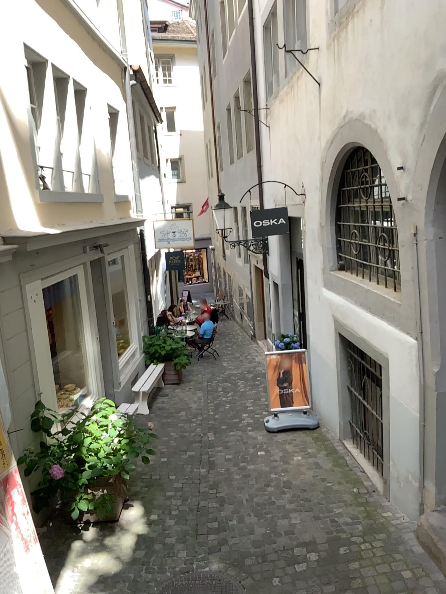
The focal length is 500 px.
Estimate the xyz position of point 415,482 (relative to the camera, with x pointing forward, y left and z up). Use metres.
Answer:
(4.38, -1.69, -1.65)

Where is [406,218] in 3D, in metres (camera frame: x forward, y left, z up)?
(3.98, -1.46, 0.62)

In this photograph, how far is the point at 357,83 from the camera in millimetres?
4609

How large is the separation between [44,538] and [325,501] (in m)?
2.72

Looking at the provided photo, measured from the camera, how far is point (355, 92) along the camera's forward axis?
4.68m

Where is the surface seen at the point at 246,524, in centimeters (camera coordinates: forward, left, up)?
(475, -21, -219)

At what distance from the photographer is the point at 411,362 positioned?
426 centimetres

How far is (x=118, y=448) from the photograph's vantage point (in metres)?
4.92

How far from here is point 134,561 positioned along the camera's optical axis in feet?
14.2

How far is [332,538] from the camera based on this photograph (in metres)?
4.38

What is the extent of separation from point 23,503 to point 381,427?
343 centimetres

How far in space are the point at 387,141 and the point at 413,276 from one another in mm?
1125

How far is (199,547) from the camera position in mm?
4500

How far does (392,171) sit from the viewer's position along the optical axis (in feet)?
13.2

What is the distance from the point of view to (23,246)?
4.81m

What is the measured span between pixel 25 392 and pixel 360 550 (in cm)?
335
